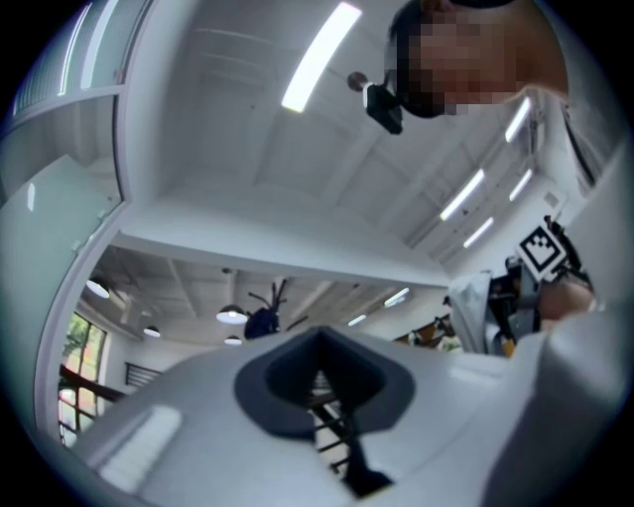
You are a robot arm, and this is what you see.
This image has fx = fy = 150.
Of point 299,299 and point 295,283, the lower depth value goes to point 295,283.
In camera coordinates, point 348,197 has a depth of two hundred seventy-nine centimetres.
Straight-line distance, point 323,249 to point 319,284: three hundred one centimetres.
From where the picture was taken, point 323,249 is about one hundred ninety-three centimetres away.
Measured in 3D, the distance from point 299,299 to point 295,283 is one hundred three centimetres.
